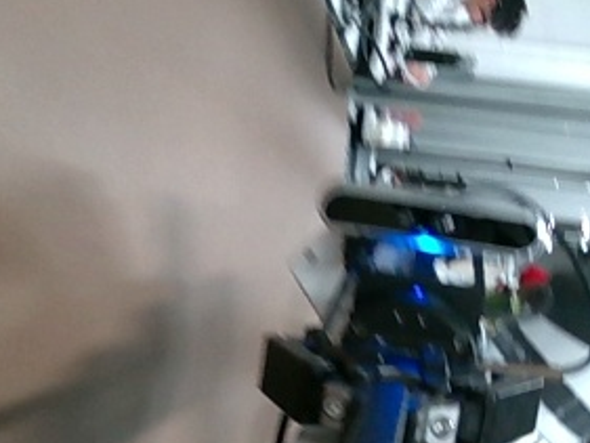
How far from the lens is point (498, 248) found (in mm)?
360

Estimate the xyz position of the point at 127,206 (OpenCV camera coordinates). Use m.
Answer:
(-0.087, -0.007, 0.440)

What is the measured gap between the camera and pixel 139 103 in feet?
1.45

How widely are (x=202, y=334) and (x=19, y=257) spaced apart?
298 millimetres

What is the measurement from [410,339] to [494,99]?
117.7cm

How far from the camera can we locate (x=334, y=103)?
123.5cm

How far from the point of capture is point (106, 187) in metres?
0.41

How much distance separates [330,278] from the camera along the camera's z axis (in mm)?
373

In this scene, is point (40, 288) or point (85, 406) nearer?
point (40, 288)

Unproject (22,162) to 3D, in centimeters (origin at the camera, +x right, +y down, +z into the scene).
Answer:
(-10.3, -2.2, 32.4)

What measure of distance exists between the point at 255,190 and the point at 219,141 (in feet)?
0.45

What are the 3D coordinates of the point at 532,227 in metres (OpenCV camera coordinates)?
(0.107, 0.003, 0.359)

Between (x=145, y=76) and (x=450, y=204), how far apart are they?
0.596ft

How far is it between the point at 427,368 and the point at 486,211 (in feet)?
0.30

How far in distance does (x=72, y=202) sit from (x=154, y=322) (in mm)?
147

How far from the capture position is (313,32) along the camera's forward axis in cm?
96.7

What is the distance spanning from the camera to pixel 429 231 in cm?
36.2

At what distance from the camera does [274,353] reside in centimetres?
32.2

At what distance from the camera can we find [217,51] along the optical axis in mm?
581
